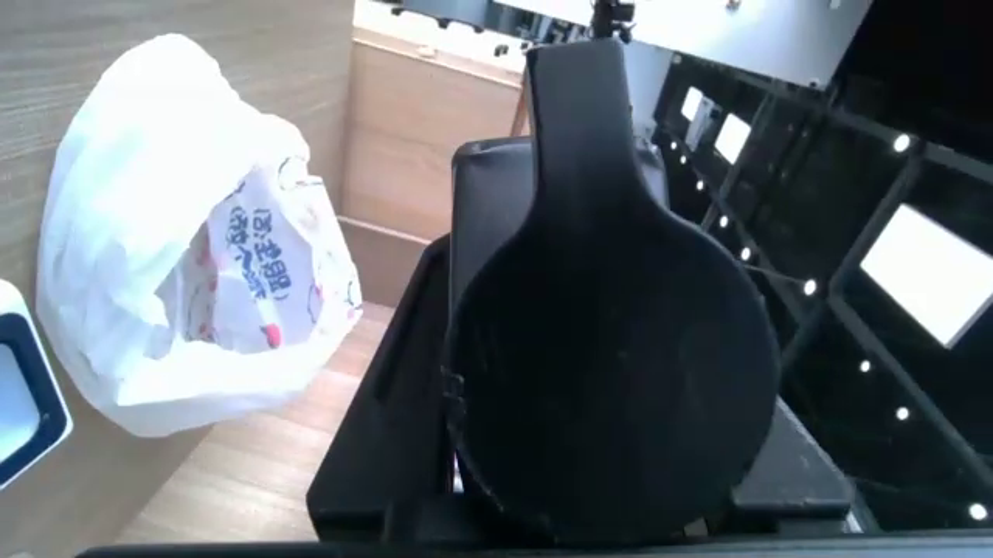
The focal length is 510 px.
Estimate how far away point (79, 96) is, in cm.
32.5
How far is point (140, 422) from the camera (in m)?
0.421
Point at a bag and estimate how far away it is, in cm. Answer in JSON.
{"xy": [155, 202], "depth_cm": 31.2}
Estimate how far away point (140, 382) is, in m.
0.381
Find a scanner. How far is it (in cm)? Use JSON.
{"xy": [19, 411], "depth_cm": 27.3}
